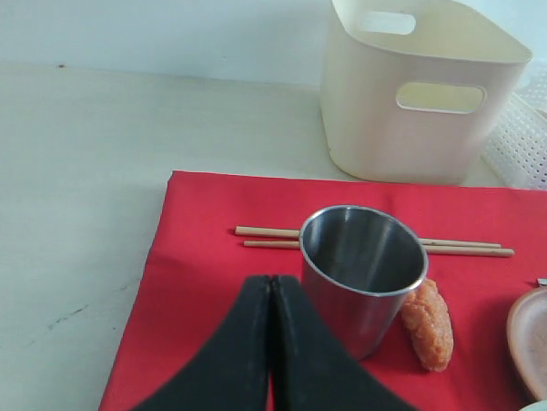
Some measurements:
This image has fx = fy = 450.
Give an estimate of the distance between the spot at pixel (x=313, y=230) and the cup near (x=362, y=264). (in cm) 5.1 cm
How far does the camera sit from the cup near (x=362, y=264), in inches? About 12.6 in from the camera.
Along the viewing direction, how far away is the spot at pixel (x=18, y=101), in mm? 545 mm, roughly.
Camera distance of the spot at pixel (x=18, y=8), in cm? Maybe 59.0 cm.
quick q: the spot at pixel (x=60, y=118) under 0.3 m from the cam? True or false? False.
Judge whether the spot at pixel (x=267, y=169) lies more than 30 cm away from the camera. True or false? True.
